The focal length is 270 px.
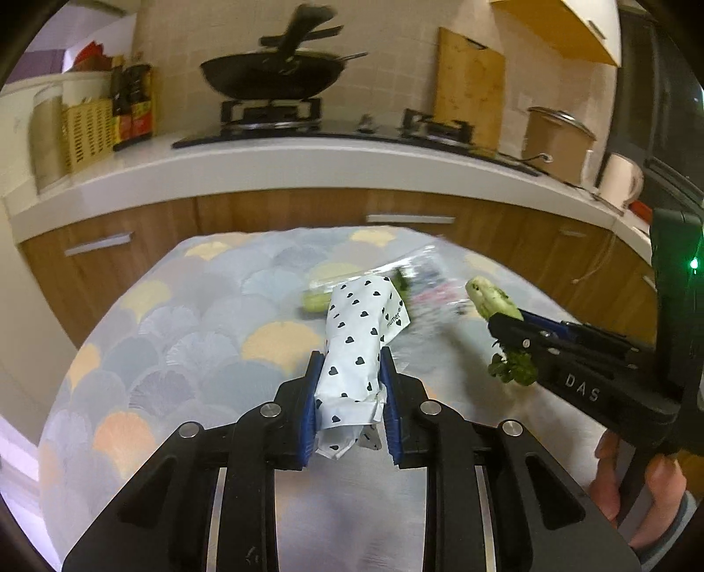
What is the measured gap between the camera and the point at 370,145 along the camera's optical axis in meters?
0.326

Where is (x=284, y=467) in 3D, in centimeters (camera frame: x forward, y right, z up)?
(6.3, -1.9, -5.0)

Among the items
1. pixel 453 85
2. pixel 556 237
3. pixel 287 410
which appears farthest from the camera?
pixel 453 85

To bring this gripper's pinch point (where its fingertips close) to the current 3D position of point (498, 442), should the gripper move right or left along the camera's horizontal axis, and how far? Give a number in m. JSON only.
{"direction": "right", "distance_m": 0.043}

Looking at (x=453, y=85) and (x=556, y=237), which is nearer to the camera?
(x=556, y=237)

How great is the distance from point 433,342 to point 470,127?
0.675m

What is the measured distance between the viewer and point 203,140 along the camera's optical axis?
299 millimetres

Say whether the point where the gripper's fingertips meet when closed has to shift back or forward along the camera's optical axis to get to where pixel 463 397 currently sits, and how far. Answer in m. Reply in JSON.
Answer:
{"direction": "forward", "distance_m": 0.051}

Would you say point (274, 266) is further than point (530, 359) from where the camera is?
Yes

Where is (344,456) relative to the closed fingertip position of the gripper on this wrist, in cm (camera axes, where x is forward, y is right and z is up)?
(1.1, -0.4, -6.4)

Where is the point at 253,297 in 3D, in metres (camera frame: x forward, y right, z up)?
(0.228, -0.087, -0.005)

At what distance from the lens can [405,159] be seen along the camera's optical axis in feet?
1.037

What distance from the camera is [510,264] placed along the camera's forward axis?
0.523 metres

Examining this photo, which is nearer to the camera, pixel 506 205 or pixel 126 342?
pixel 126 342

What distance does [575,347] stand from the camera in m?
0.103

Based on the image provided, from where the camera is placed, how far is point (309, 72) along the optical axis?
1.198 ft

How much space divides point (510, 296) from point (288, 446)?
0.988 ft

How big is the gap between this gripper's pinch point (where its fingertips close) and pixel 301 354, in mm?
74

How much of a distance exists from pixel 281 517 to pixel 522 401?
0.196m

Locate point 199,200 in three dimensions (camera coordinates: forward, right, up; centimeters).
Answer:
(28.8, -19.1, 11.4)

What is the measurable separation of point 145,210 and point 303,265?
23.4cm

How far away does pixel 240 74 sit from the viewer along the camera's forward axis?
33.4 cm

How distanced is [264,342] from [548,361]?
187 millimetres

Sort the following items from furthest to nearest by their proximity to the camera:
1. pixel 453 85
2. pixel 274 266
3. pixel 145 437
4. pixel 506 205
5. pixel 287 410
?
pixel 453 85
pixel 506 205
pixel 274 266
pixel 145 437
pixel 287 410

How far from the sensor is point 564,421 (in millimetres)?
161

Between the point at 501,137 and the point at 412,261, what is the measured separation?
0.995 m

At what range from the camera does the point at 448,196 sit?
0.375 m
